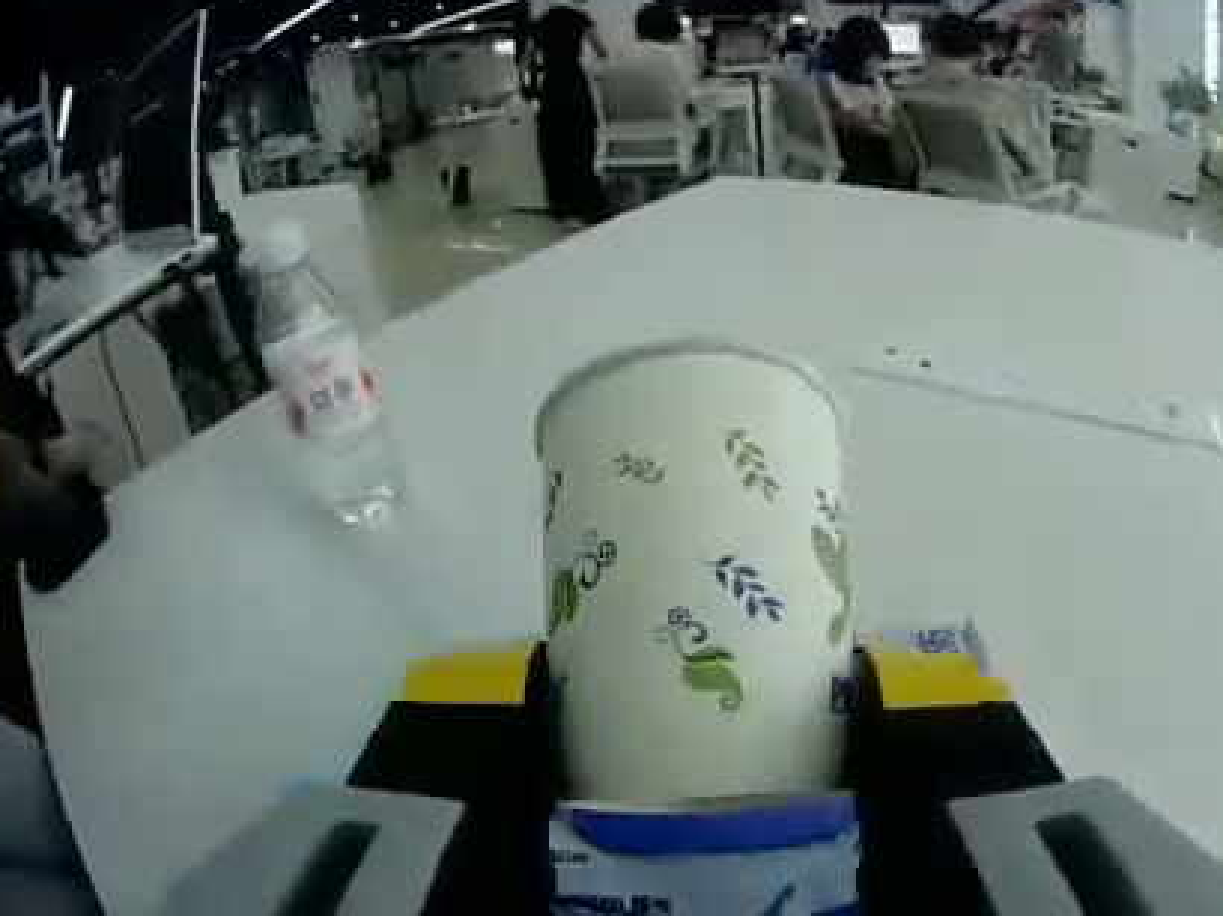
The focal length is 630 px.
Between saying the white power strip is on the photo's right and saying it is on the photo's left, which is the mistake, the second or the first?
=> the second
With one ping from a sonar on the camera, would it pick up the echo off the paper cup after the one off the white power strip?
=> no
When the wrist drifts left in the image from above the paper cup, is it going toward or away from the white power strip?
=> away from
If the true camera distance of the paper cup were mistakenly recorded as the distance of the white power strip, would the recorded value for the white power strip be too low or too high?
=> too low
